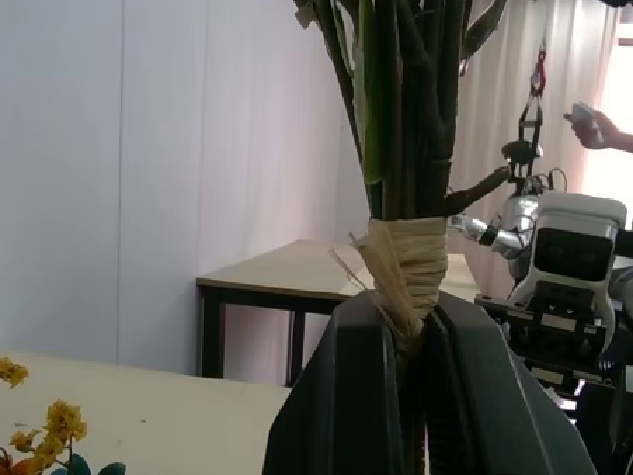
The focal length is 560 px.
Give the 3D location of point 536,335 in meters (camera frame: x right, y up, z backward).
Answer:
(0.128, -0.057, -0.310)

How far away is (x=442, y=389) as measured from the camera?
0.237ft

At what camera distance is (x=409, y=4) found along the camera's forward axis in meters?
0.091

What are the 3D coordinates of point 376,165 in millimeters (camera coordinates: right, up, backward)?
(10, 12, -92)

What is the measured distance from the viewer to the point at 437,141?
0.300 ft

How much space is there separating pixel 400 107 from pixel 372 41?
0.011 m

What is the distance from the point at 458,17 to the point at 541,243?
0.236 metres

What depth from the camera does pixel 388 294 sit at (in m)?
0.086

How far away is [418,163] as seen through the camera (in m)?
0.093

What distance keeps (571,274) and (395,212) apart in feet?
0.801

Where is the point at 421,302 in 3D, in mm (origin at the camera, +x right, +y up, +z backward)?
(17, -10, -88)

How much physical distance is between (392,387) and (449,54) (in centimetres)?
5.7

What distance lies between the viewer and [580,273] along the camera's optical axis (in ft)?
0.967

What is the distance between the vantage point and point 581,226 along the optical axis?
291 millimetres

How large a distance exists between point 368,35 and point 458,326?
4.9cm

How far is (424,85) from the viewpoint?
91mm

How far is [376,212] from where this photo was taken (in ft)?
0.303

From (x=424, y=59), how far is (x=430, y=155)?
1.5cm
